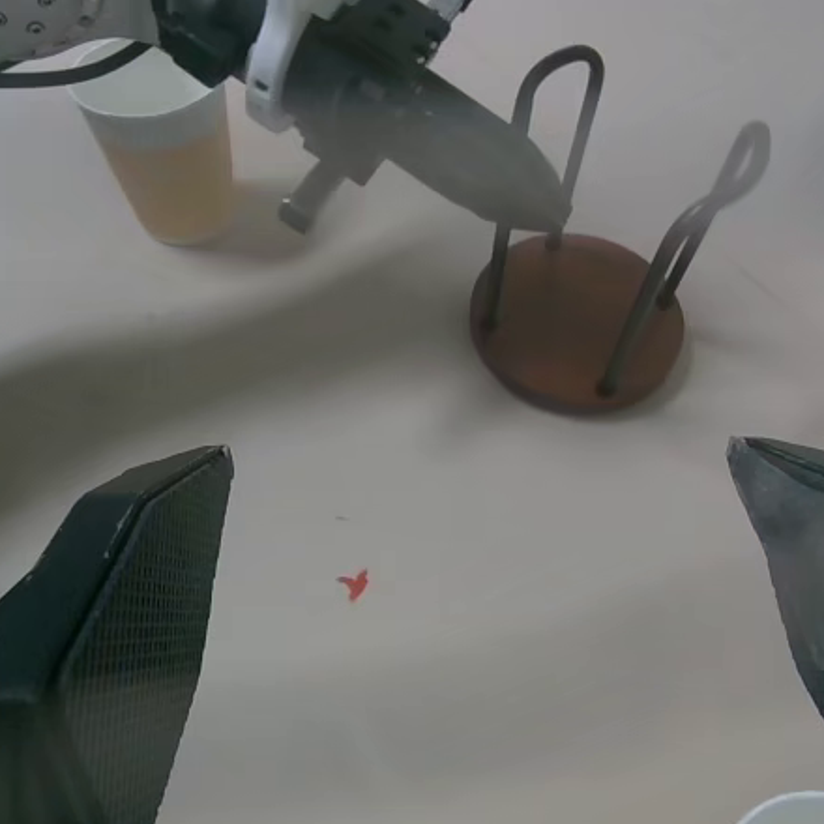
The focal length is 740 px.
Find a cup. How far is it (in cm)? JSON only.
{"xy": [160, 128], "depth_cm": 34.1}
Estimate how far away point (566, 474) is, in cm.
33.0
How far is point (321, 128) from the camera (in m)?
0.25
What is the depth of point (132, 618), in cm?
6.8
